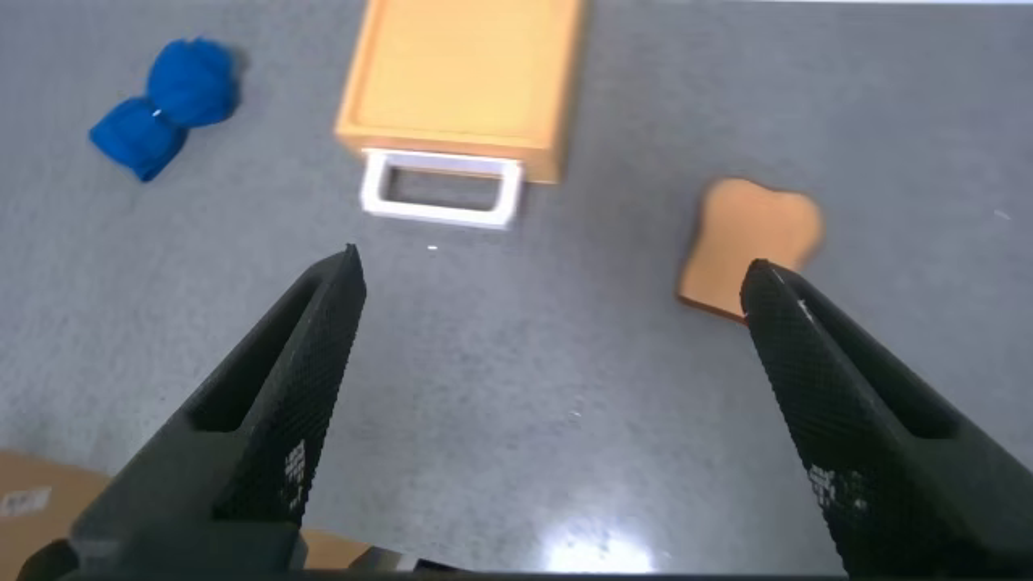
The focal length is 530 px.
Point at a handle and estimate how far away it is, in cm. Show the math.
Location: (384, 160)
Endpoints: (363, 180), (519, 195)
Span in the image = sqrt((519 - 363)**2 + (195 - 180)**2) = 157 px
Actual span ~ 14.9 cm
Depth = focal length * actual span / span in the image = 530 * 14.9 / 157 = 50.3 cm
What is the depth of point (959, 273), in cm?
41.8
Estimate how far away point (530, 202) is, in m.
0.498
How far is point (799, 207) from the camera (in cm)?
42.9
